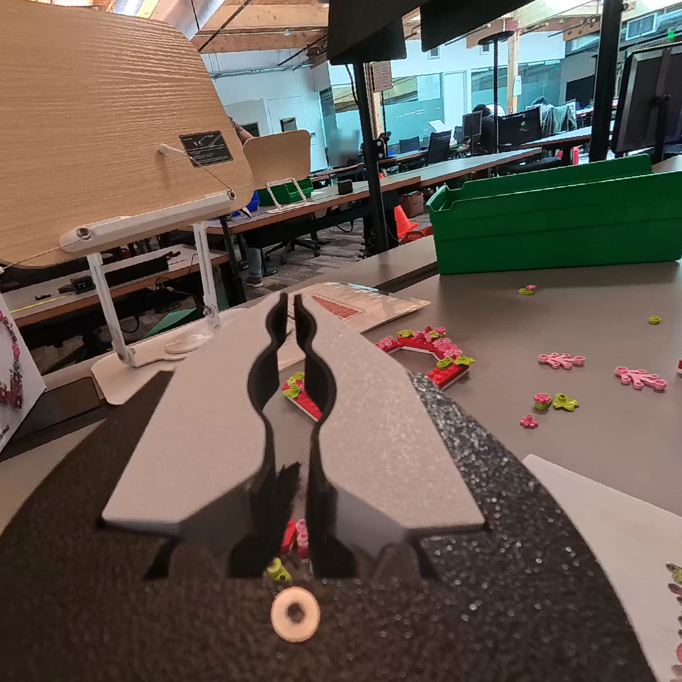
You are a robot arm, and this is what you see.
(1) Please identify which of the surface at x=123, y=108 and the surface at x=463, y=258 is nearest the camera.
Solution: the surface at x=123, y=108
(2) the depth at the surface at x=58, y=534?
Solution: around 6cm
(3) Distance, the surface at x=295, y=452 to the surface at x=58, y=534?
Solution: around 24cm
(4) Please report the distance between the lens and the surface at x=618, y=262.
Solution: around 54cm
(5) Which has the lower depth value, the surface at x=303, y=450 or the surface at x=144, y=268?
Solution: the surface at x=303, y=450
